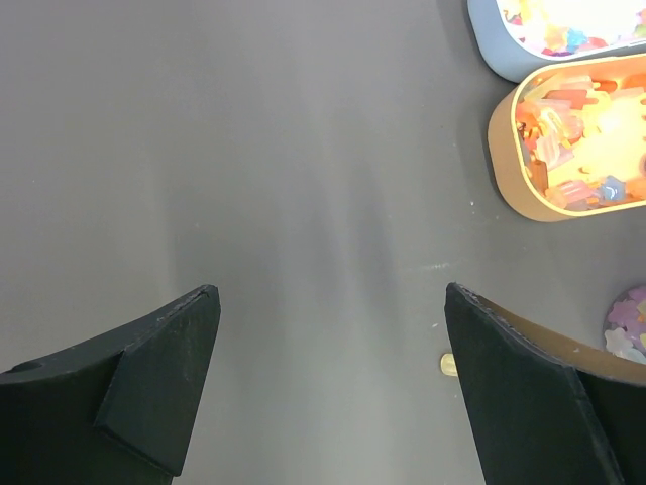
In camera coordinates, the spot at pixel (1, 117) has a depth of 27 centimeters.
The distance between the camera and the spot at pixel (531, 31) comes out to 28 centimeters.
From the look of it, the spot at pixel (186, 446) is 12 centimeters from the camera.
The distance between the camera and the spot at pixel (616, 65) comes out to 27 centimeters.
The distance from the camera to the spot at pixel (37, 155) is 27 centimeters.
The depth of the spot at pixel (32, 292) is 26 centimeters.
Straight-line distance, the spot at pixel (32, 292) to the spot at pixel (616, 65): 42 centimeters.
